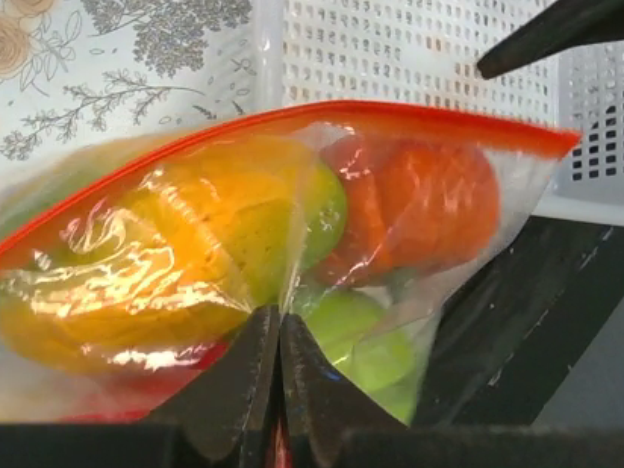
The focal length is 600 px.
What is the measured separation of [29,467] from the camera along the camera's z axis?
31 mm

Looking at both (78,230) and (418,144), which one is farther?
(418,144)

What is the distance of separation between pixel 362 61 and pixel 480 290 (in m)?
0.20

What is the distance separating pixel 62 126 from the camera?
14.18 inches

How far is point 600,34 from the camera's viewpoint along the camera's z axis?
0.15m

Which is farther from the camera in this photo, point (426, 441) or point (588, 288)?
point (588, 288)

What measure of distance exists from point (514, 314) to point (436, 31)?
240mm

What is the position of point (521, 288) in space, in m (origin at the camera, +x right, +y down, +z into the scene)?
(0.176, 0.046, 0.504)

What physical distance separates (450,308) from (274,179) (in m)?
0.34

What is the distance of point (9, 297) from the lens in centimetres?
13.3

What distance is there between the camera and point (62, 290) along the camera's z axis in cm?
13.4

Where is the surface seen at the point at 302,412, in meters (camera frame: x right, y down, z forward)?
(-0.001, 0.025, 0.083)

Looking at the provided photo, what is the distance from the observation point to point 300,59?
0.43 meters

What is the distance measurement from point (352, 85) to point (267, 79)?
0.515 feet

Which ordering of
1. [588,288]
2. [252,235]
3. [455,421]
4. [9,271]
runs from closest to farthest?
1. [9,271]
2. [252,235]
3. [455,421]
4. [588,288]

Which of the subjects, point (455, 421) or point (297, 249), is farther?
point (455, 421)

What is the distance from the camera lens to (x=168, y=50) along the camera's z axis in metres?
0.39

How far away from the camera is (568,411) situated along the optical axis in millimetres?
514

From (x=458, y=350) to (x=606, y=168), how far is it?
0.625ft

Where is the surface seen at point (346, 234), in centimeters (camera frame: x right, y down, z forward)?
(1.0, 0.0, 18.3)

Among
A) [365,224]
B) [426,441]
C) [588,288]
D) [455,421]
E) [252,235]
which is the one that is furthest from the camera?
[588,288]

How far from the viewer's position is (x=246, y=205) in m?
0.15

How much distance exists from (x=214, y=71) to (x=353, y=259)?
0.865 ft
